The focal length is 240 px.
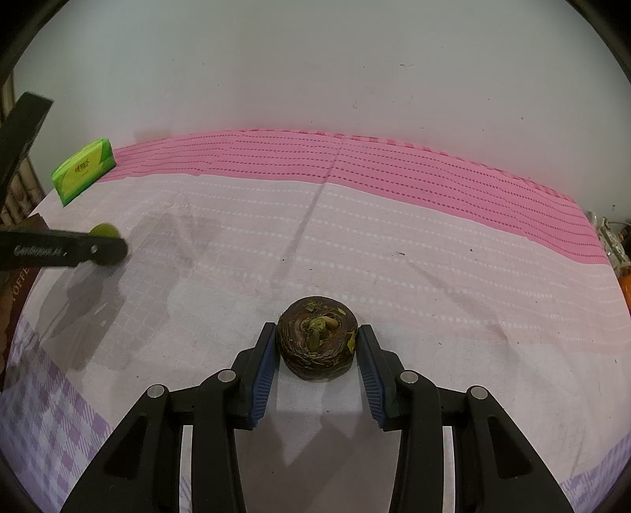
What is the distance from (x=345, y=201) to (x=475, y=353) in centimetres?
16.0

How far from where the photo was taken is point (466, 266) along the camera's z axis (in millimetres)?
164

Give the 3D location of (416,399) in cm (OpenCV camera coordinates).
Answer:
(3.2, 4.1, 6.4)

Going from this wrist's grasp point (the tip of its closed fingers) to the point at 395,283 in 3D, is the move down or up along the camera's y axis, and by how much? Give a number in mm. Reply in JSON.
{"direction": "up", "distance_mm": 26}

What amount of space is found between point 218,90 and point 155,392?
0.412 meters

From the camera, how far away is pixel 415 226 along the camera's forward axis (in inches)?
7.50

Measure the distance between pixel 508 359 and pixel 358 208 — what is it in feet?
0.553

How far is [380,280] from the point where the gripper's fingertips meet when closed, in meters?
0.055

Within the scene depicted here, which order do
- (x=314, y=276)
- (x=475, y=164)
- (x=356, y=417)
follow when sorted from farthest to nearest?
(x=475, y=164), (x=314, y=276), (x=356, y=417)

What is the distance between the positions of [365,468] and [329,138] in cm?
35.3

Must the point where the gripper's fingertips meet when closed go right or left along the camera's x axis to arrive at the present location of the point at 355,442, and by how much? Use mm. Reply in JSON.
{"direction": "right", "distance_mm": 18}

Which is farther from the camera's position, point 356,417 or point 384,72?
point 384,72

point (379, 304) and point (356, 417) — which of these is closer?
point (356, 417)

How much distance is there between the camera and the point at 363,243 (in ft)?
0.576

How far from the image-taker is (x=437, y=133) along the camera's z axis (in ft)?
0.925

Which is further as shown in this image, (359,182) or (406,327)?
(359,182)

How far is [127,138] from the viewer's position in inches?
14.41

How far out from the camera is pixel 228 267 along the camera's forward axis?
159 mm

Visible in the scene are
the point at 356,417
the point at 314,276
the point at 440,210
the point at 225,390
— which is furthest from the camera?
the point at 440,210

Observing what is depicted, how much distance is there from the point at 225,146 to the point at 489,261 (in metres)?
0.345

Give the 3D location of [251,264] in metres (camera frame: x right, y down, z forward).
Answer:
(-0.044, -0.002, 0.161)

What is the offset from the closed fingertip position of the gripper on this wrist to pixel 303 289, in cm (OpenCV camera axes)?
(-0.9, -2.3, 1.9)

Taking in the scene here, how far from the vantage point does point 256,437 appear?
92mm

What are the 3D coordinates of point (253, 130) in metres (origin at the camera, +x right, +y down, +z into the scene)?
(-0.098, -0.213, 0.327)

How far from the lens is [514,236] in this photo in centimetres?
19.4

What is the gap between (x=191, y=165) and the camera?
0.869 feet

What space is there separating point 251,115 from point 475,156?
35.6cm
